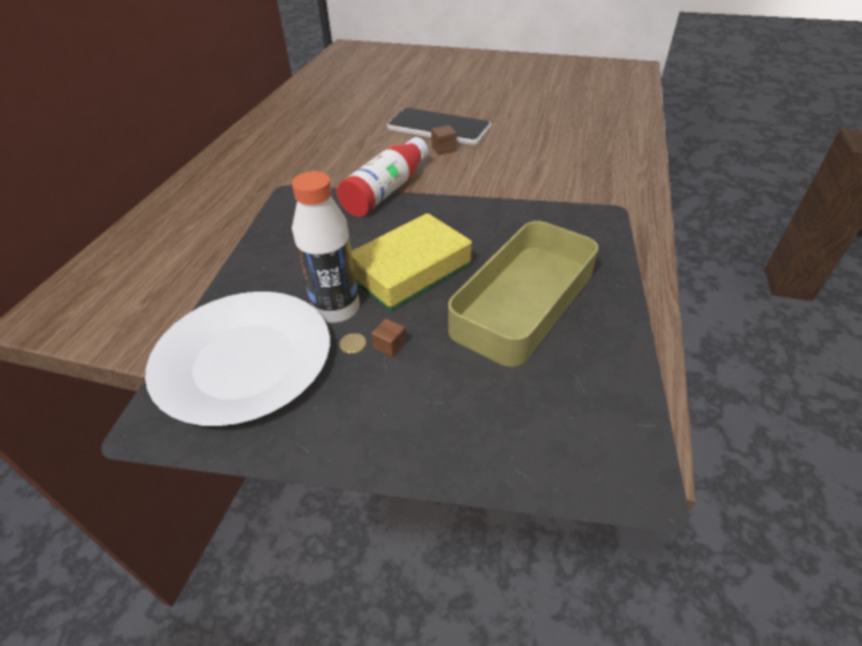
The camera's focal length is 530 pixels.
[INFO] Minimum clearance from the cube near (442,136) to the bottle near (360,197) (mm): 35
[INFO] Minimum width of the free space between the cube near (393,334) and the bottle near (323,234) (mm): 44
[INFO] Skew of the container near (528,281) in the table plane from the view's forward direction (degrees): 37
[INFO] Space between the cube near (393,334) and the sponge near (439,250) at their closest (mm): 30
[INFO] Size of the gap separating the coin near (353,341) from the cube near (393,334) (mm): 8
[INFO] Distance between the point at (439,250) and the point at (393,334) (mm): 114
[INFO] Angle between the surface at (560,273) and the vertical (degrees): 90
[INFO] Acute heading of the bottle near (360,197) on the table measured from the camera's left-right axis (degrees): 58
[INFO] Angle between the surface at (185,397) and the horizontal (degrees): 20
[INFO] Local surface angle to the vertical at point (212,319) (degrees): 71
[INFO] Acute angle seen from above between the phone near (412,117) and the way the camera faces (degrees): 65
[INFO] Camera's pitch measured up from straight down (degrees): 45
